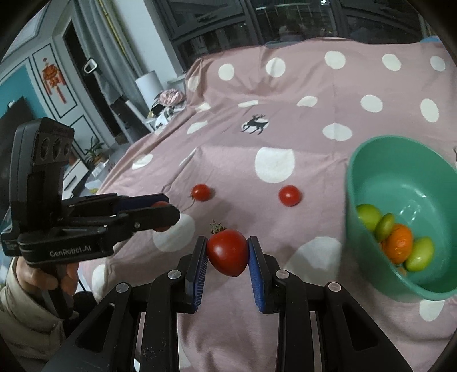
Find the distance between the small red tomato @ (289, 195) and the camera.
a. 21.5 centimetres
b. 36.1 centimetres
a.
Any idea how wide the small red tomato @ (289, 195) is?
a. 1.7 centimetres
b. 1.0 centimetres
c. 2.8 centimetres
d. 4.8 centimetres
c.
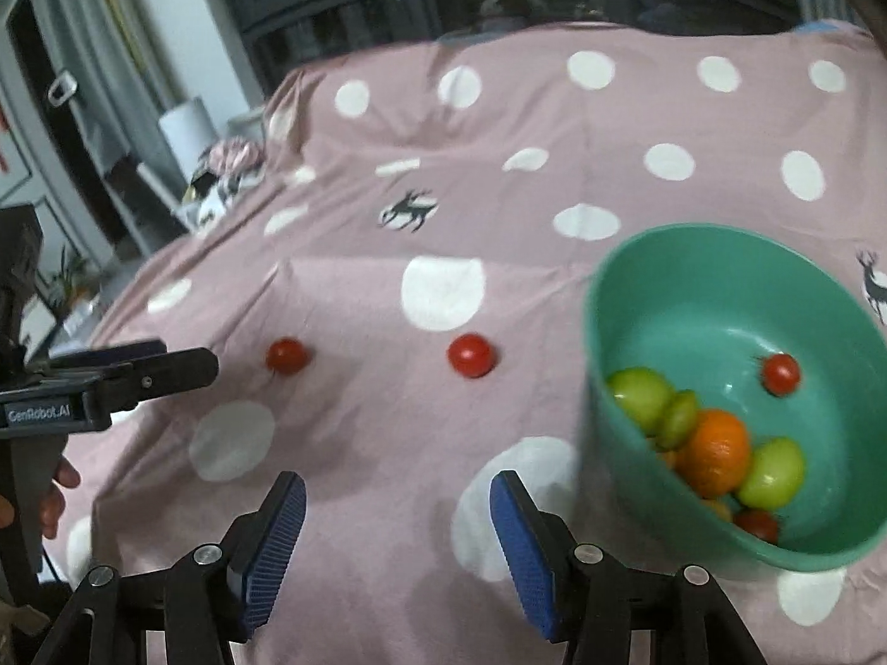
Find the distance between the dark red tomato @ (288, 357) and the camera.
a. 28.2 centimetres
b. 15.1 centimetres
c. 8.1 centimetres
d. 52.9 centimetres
a.
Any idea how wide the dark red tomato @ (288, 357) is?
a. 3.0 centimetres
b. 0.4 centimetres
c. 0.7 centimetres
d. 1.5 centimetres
a.
